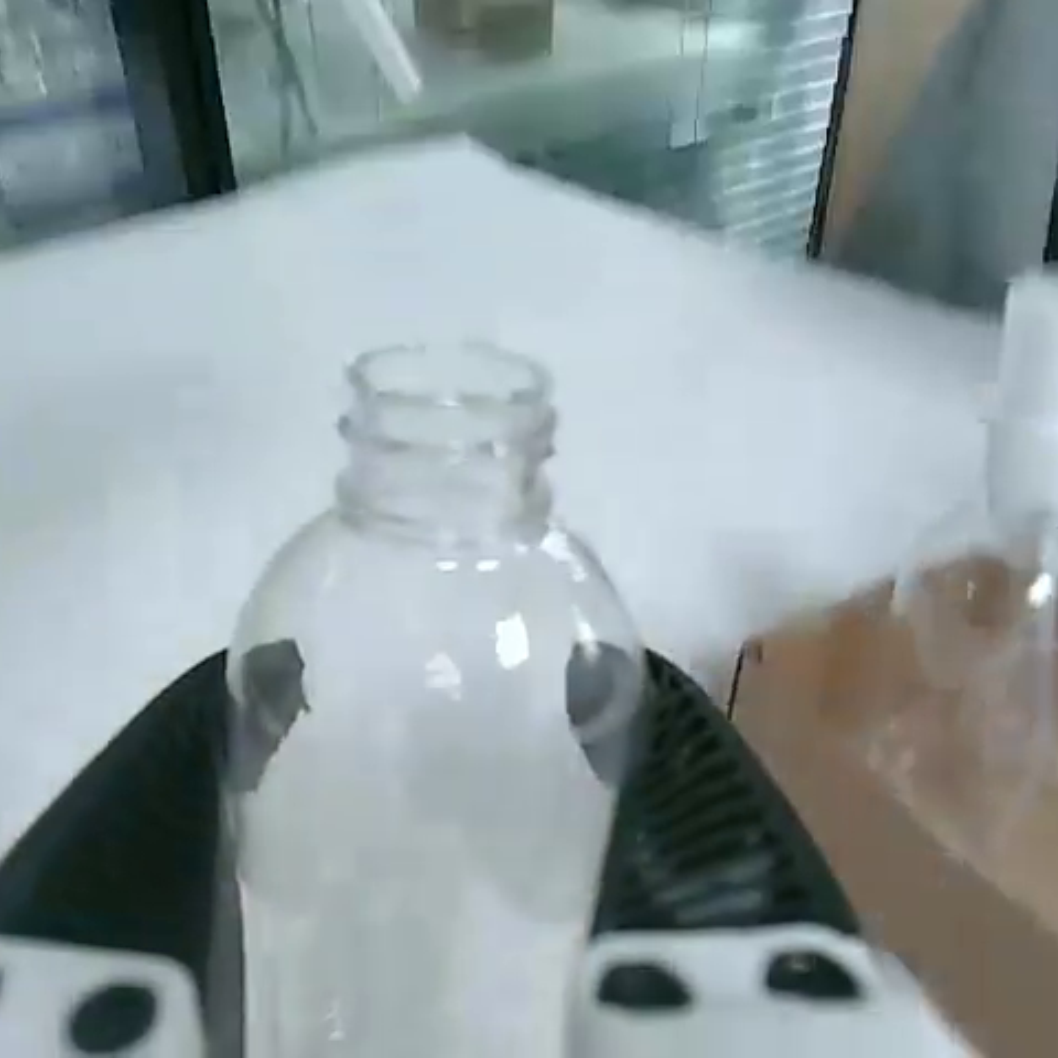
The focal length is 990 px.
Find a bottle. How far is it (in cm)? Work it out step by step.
Position in the image: (437, 673)
Edge pixels: (234, 700), (640, 700)
Size in pixels = 640 - 234 = 406 px
Physical size ~ 4.4 cm
Depth = focal length * physical size / size in pixels = 990 * 4.4 / 406 = 10.7 cm
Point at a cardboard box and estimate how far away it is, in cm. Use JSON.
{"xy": [1015, 937], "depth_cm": 18.4}
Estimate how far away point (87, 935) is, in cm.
8.1
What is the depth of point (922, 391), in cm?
42.7
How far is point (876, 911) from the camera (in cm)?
21.3
